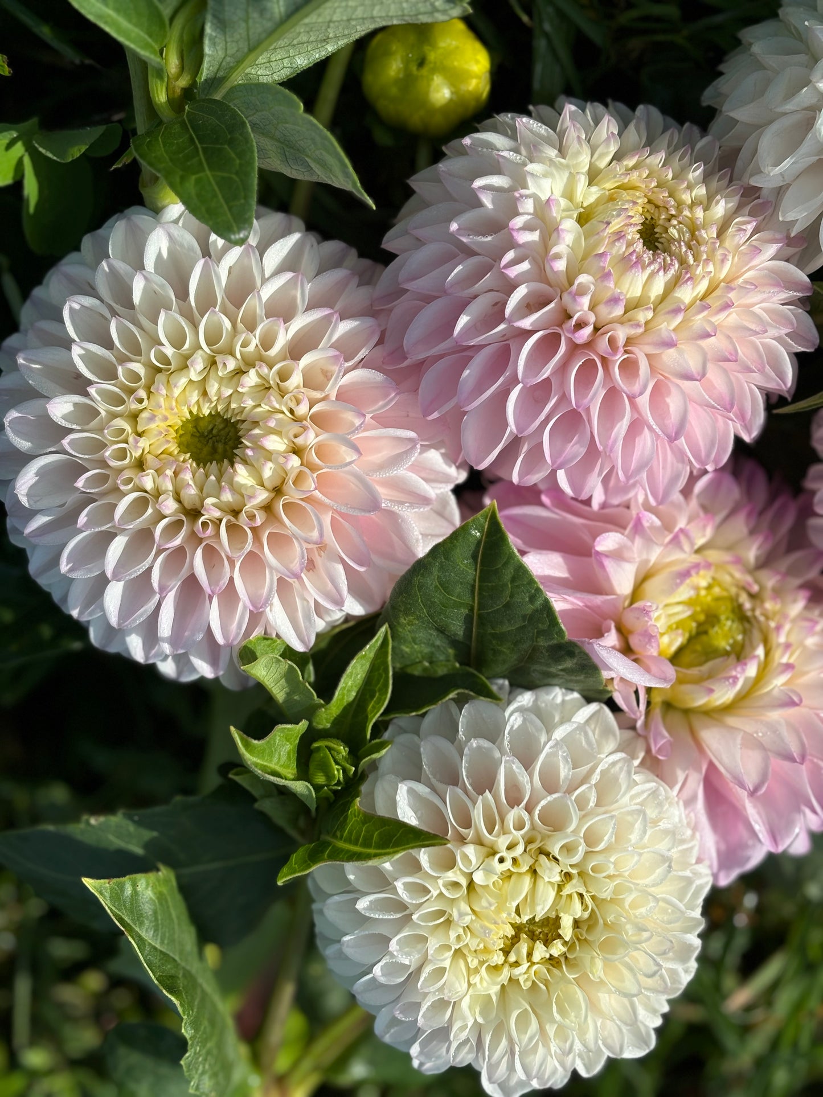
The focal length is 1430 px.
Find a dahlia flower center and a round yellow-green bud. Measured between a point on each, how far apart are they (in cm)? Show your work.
Dahlia flower center: pixel (517, 912), depth: about 34.3 cm
Round yellow-green bud: pixel (427, 75), depth: about 35.3 cm
Offset across the image: about 20.5 cm
Depth offset = 35.3 - 34.3 = 1.0 cm
Total distance = sqrt(offset across the image^2 + depth offset^2) = sqrt(20.5^2 + 1.0^2) = 20.5 cm
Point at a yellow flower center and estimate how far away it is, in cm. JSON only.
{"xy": [703, 624], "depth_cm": 38.2}
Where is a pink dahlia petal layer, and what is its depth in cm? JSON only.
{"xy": [589, 303], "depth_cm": 32.9}
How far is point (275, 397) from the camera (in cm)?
33.4
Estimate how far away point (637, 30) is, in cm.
39.1
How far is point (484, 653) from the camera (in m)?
0.352
